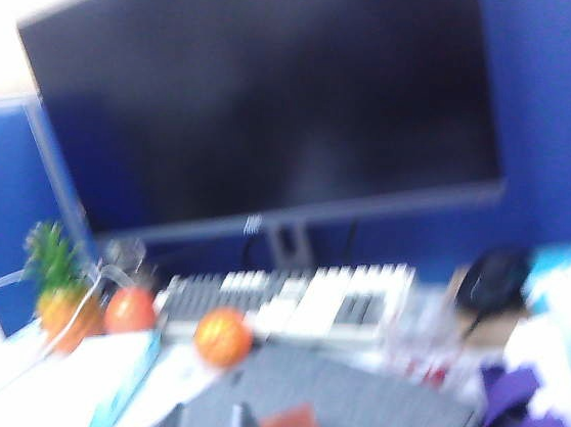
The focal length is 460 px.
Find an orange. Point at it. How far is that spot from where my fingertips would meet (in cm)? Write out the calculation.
Where the fingertips would meet: at (211, 410), depth ~ 9.6 cm
Orange: at (222, 338), depth ~ 59.2 cm
Forward = object depth - fingertip depth = 59.2 - 9.6 = 49.6 cm
Right of the fingertips ~ -3.2 cm
Down from the fingertips ~ 10.2 cm
Total distance = sqrt(forward**2 + right**2 + down**2) = sqrt(49.6**2 + (-3.2)**2 + 10.2**2) = 50.7 cm
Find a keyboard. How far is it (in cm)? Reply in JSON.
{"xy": [343, 306], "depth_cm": 61.8}
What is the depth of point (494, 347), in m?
0.50
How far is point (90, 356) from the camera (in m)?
0.66
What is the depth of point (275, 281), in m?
0.73
